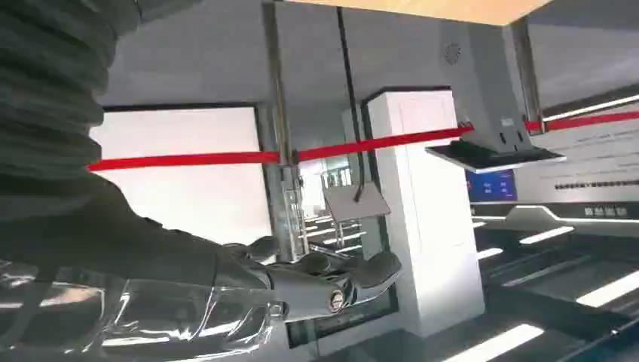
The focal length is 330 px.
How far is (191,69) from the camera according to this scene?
266.6cm

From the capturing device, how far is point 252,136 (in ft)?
12.29

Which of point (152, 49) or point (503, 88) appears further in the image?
point (152, 49)

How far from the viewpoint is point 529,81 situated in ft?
5.80

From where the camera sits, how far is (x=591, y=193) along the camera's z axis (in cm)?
618.5

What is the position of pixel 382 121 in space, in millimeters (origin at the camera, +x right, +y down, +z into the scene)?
(713, -712, 3724)

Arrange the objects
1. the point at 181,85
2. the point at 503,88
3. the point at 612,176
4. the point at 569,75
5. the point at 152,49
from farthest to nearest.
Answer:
the point at 612,176 > the point at 569,75 > the point at 181,85 > the point at 152,49 > the point at 503,88

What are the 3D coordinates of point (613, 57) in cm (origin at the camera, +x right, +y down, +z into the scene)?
(329.4, -141.8, 362.0)

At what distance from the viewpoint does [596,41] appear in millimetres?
3056

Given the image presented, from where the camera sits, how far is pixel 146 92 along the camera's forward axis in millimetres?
3013

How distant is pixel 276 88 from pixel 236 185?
230.6cm

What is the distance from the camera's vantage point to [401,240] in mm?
3667

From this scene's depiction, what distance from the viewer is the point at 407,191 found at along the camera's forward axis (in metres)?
3.60

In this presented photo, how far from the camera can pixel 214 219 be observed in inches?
140.45

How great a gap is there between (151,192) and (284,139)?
246.6cm

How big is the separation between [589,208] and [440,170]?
4.58 m

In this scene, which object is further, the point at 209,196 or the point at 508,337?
the point at 209,196

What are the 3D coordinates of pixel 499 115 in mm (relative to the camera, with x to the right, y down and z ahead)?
(745, -287, 1345)

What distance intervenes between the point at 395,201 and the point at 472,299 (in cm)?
148.8

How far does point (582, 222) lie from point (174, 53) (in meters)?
7.64

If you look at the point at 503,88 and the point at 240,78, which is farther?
the point at 240,78

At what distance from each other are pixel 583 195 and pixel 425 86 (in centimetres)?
496.1

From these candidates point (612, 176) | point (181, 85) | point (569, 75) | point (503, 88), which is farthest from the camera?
point (612, 176)
